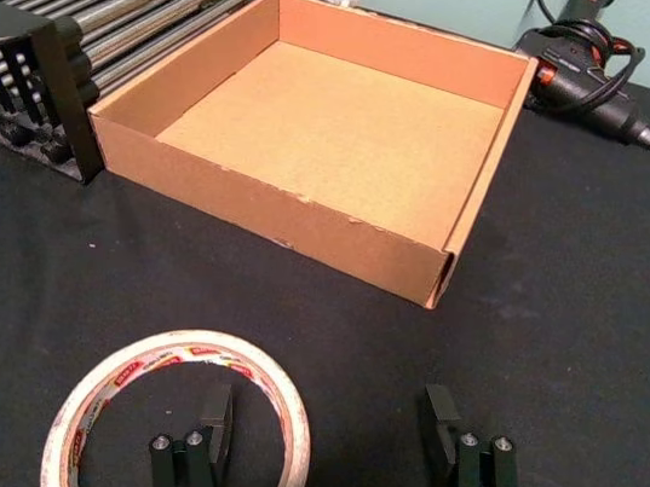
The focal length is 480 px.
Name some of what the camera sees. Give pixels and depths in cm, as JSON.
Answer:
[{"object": "brown box", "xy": [218, 177], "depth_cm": 22.9}]

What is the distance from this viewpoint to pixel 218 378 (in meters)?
0.192

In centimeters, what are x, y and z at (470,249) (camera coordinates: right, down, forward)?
(7.6, 0.3, 25.0)

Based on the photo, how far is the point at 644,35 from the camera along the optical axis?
370 millimetres

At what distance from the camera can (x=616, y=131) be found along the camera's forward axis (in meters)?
0.318

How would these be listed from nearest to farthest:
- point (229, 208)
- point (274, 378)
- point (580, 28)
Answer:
point (274, 378) < point (229, 208) < point (580, 28)

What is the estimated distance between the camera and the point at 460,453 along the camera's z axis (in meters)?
0.152

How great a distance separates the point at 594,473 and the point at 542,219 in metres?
0.138

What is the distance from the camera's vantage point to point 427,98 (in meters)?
0.347

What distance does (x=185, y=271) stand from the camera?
0.228 meters

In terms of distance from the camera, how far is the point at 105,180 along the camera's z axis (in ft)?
0.877

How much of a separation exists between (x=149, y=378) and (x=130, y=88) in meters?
0.163

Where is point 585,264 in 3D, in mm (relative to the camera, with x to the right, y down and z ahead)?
(135, 11, 249)

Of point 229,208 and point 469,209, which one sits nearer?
point 469,209

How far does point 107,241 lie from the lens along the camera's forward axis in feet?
0.779

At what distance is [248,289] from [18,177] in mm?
156

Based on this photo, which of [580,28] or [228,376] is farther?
[580,28]

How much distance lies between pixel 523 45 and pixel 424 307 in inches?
8.42
